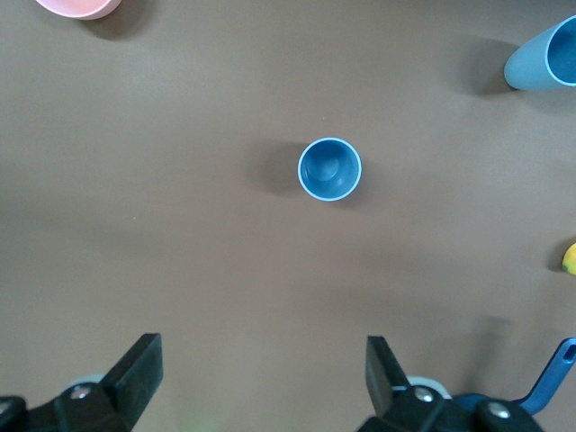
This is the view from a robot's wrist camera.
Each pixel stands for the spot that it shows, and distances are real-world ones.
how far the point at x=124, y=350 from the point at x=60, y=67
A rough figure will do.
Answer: Around 47 centimetres
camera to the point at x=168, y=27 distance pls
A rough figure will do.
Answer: Around 49 centimetres
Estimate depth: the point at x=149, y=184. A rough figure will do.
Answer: Around 54 centimetres
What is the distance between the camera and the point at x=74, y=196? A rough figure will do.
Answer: Around 55 centimetres
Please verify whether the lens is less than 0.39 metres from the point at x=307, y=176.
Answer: No
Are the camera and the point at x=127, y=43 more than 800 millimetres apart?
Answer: No
